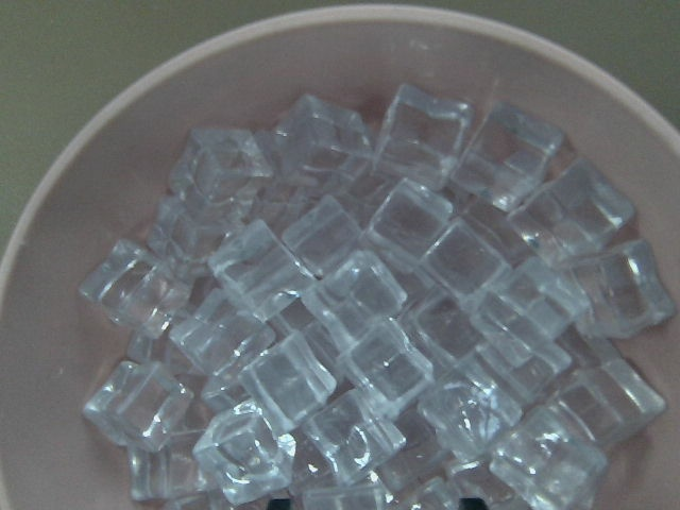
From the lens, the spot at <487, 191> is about 155 mm away.
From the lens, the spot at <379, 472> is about 162 mm away.
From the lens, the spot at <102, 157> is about 127 mm away.
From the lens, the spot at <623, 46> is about 201 mm away.
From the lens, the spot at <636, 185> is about 136 mm away.
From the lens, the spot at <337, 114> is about 153 mm away.
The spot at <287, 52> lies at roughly 125 mm from the camera.
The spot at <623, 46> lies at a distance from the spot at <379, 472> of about 192 mm.
